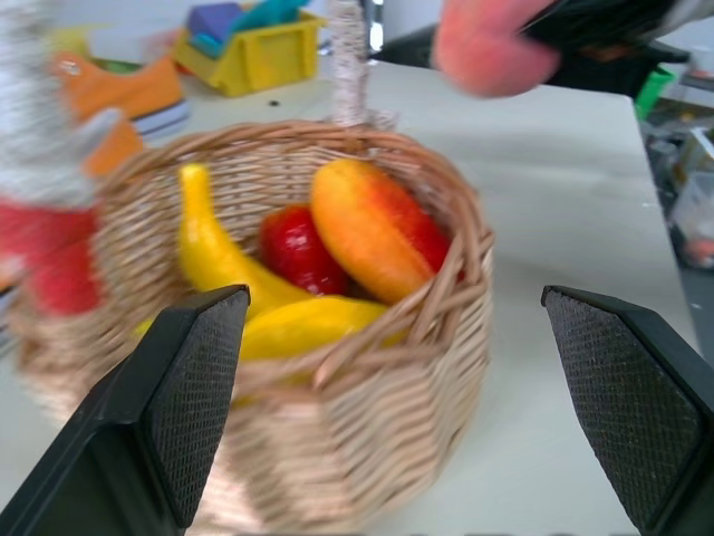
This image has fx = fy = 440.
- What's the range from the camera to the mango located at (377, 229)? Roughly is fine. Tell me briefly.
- The z-distance from the camera to the mango located at (377, 229) is 0.22 metres.
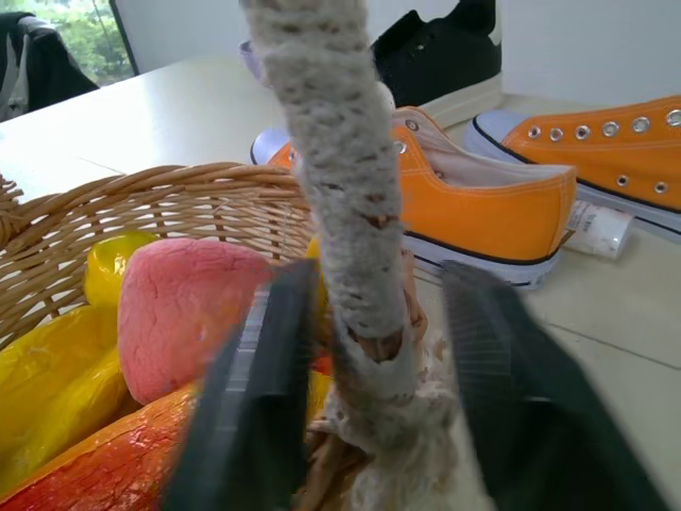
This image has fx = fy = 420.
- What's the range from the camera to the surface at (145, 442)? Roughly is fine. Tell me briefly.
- The z-distance from the camera to the surface at (145, 442) is 0.12 metres.
